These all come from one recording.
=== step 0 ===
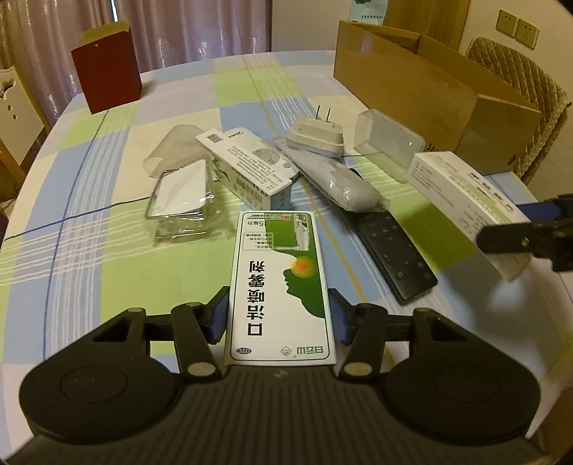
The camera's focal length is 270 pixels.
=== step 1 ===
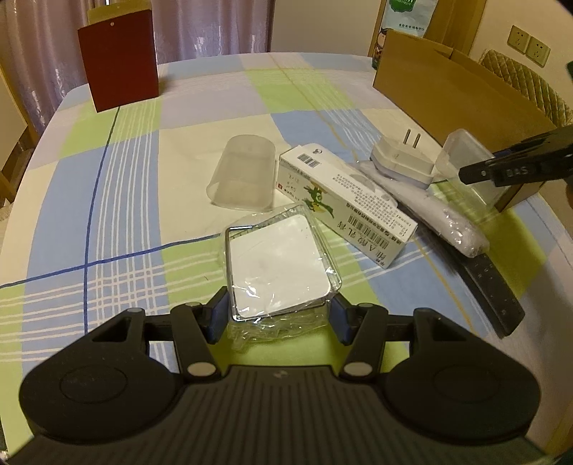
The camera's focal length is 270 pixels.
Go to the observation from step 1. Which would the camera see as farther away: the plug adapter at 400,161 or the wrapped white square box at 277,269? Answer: the plug adapter
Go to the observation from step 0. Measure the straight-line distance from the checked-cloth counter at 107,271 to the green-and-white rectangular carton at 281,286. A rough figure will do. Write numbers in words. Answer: one hundred seventy-three millimetres
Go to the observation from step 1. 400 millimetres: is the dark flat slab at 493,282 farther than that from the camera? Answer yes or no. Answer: no
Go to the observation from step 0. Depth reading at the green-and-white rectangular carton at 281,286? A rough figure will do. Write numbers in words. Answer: one hundred forty-three millimetres
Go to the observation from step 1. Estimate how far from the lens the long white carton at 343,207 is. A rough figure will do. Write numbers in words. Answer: two hundred two millimetres
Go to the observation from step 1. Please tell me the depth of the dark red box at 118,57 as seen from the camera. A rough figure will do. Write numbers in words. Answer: two hundred sixty-four millimetres
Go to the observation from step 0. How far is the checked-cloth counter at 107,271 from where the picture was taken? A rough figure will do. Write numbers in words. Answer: two hundred six millimetres
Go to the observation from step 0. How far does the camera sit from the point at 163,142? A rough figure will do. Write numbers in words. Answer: two hundred seventy-eight millimetres
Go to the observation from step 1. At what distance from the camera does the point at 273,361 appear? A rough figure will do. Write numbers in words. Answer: one hundred fifty-five millimetres
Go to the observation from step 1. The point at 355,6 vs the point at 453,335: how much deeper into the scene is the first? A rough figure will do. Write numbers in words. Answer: five hundred five millimetres
